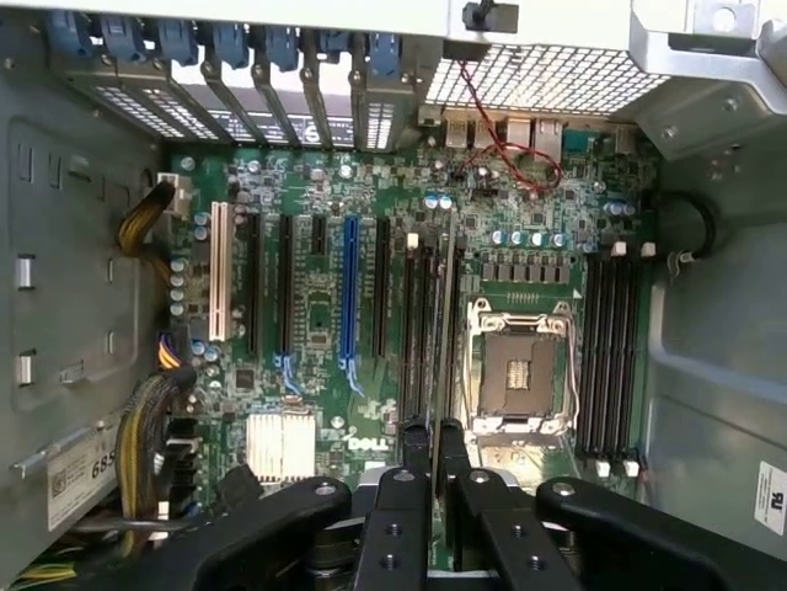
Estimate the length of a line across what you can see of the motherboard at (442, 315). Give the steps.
Actual size ~ 31.8 cm
Edge pixels: (170, 320), (644, 312)
Apparent size = sqrt((644 - 170)**2 + (320 - 312)**2) = 474 px
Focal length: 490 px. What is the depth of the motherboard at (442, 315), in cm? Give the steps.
Distance from the camera = focal length * actual size / apparent size = 490 * 31.8 / 474 = 32.9 cm
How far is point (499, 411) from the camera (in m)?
0.33
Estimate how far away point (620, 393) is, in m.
0.33
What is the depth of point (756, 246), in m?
0.25
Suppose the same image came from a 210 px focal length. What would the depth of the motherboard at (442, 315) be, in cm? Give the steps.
Distance from the camera = focal length * actual size / apparent size = 210 * 31.8 / 474 = 14.1 cm
